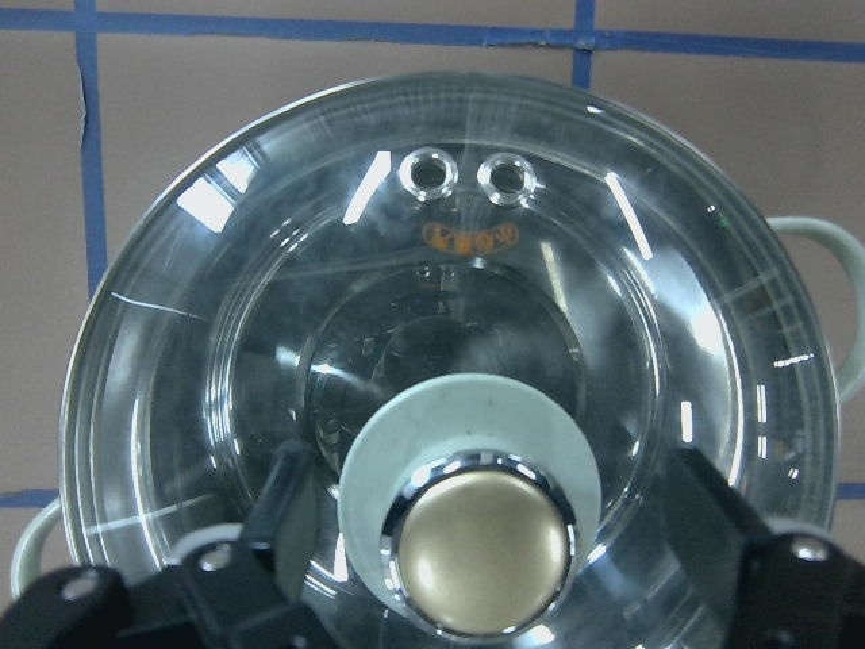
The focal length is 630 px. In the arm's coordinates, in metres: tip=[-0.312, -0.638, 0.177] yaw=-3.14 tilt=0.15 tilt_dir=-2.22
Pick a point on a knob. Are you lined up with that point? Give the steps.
Knob: pixel (488, 544)
Spot straight below the gripper: (489, 475)
Gap right in the picture ≈ -0.003 m
Gap up in the picture ≈ -0.007 m
Picture right, in the arm's axes = (cos(yaw), sin(yaw)) = (cos(-3.14), sin(-3.14)) = (-1.000, -0.002)
Picture up, in the arm's axes = (-sin(yaw), cos(yaw)) = (0.002, -1.000)
Move = gap right × picture right + gap up × picture up = -0.003 × (-1.000, -0.002) + (-0.007) × (0.002, -1.000) = (0.003, 0.007) m
Goal = tip + move = (-0.312, -0.638) + (0.003, 0.007) = (-0.309, -0.631) m
Length of the move = √(0.003² + 0.007²) = 0.008 m
Lined up (within 0.02 m)? 0.008 < 0.02, so yes
